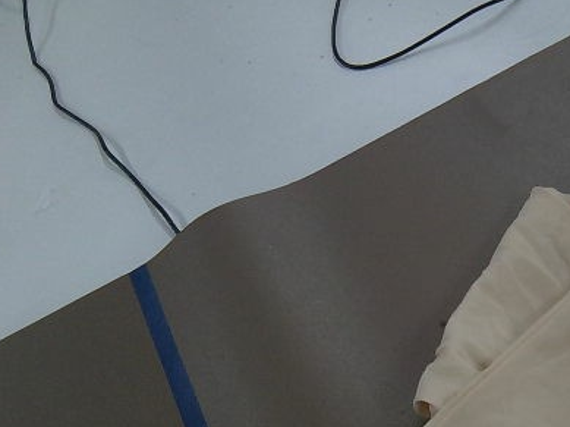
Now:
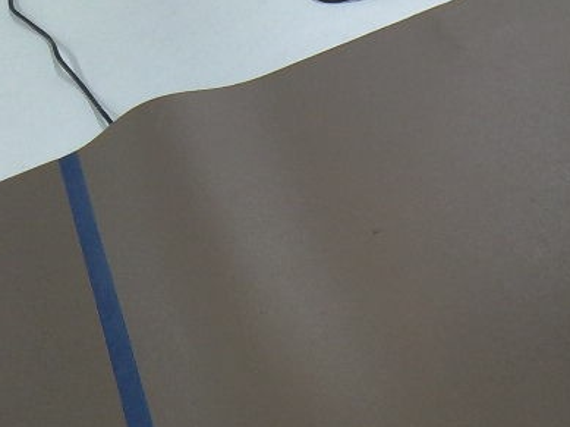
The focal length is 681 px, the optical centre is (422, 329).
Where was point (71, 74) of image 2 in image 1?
[119, 165]
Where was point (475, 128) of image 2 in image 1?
[528, 209]
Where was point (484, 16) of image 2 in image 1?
[523, 92]
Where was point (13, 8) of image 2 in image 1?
[57, 102]
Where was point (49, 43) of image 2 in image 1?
[95, 136]
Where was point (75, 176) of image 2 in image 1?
[146, 288]
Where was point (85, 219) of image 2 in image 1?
[161, 331]
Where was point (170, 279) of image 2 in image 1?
[249, 386]
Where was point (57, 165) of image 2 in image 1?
[129, 277]
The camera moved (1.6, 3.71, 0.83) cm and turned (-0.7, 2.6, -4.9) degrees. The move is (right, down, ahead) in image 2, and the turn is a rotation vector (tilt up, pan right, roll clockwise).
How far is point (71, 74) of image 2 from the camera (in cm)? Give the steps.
Same point in image 1: (119, 165)
Lens distortion: small
Corrected for the turn = (119, 165) rotated by (0.7, -2.6, 4.9) degrees = (96, 125)
Shift in y = 125 - 74 = 51 px
Pixels from centre = 125 - 329 = -204 px
Depth = (focal length * move down - pixels from centre * move ahead) / shift = (681 * 3.71 - (-204) * 0.83) / 51 = (2526.51 - (-169.32)) / 51 = 2695.83 / 51 = 52.9 cm
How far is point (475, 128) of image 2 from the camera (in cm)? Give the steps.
Same point in image 1: (528, 209)
Lens distortion: small
Corrected for the turn = (528, 209) rotated by (0.7, -2.6, 4.9) degrees = (507, 209)
Shift in y = 209 - 128 = 81 px
Pixels from centre = 209 - 329 = -120 px
Depth = (focal length * move down - pixels from centre * move ahead) / shift = (681 * 3.71 - (-120) * 0.83) / 81 = (2526.51 - (-99.6)) / 81 = 2626.11 / 81 = 32.4 cm
